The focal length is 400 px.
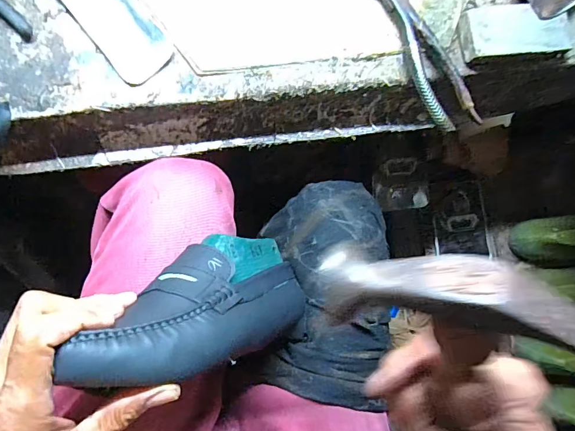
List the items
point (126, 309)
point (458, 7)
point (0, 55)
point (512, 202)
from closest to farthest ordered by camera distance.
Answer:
point (126, 309), point (0, 55), point (458, 7), point (512, 202)

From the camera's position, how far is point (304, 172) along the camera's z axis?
93.7 centimetres

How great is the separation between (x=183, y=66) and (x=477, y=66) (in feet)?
0.928

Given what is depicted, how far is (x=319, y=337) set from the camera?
1.353 feet

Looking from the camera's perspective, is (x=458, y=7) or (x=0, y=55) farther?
(x=458, y=7)

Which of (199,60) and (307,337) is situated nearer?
(199,60)

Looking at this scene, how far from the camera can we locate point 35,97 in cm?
33.0

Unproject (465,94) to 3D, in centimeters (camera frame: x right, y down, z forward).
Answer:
(16.3, -11.2, 38.1)

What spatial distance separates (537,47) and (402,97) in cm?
13.2

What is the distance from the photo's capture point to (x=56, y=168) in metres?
0.375

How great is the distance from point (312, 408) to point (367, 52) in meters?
0.357

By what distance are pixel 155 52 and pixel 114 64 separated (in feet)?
0.122

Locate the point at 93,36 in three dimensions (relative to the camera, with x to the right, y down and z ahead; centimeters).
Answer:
(-16.9, -15.5, 34.3)

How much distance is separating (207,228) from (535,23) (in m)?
0.377

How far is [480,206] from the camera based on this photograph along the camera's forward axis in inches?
30.93

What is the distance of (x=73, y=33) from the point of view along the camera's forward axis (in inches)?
13.45

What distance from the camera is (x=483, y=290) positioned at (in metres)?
0.153

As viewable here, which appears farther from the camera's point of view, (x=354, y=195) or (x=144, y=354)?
(x=354, y=195)

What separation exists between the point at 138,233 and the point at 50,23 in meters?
0.196

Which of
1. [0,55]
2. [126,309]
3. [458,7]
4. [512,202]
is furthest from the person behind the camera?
[512,202]

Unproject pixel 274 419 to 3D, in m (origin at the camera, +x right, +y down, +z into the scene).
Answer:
(-0.015, 0.211, 0.417)

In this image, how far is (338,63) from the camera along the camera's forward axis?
0.380m

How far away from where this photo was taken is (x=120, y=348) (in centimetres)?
23.4
